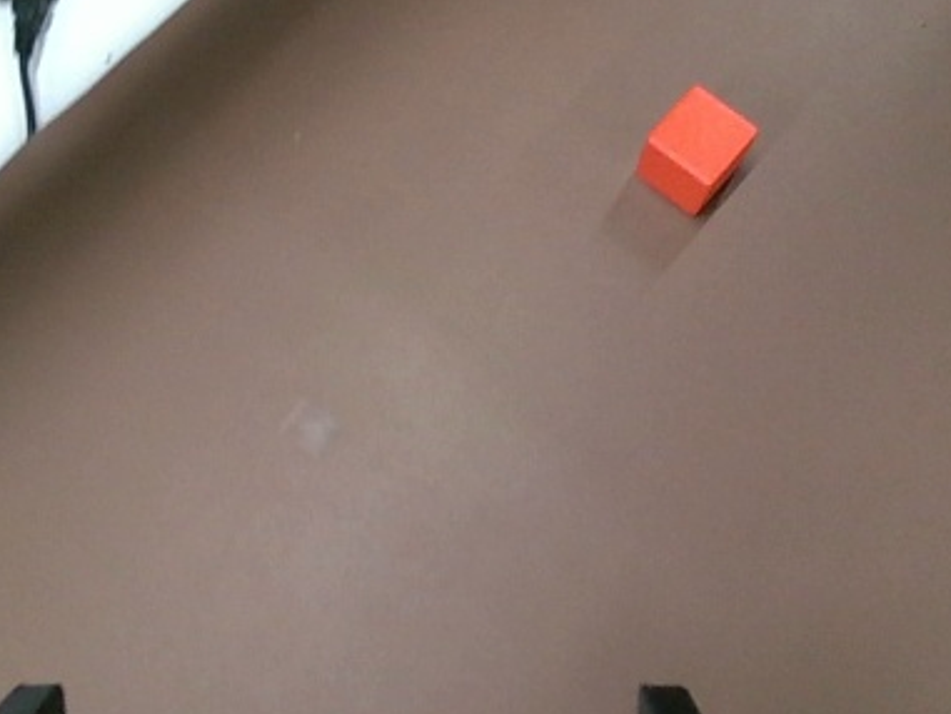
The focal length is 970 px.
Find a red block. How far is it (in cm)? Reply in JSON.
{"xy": [695, 148], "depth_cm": 57.6}
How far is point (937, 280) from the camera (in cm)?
59.5
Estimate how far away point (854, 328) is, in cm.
59.0
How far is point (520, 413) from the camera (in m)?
0.586
